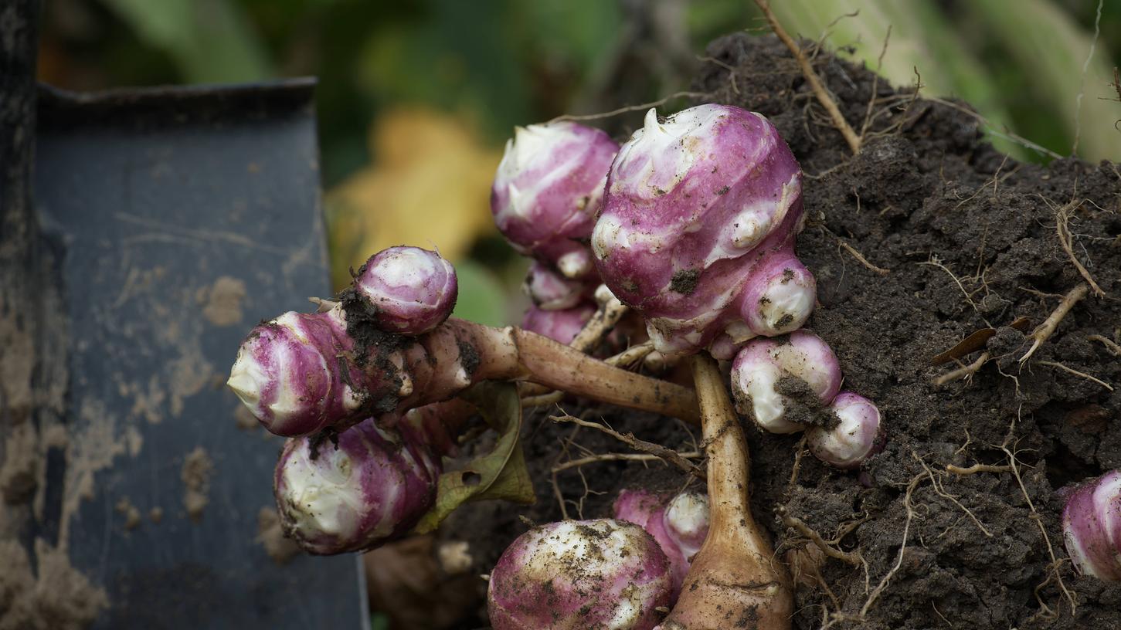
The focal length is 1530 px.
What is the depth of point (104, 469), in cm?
56.8
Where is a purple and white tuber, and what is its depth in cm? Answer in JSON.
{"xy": [706, 230], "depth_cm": 38.6}
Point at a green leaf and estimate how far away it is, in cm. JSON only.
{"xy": [487, 465], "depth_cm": 42.4}
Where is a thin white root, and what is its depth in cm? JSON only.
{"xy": [1055, 319], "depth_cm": 39.1}
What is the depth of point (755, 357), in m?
0.397
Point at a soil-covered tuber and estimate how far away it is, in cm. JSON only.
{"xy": [409, 370], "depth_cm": 39.1}
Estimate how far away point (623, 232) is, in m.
0.390
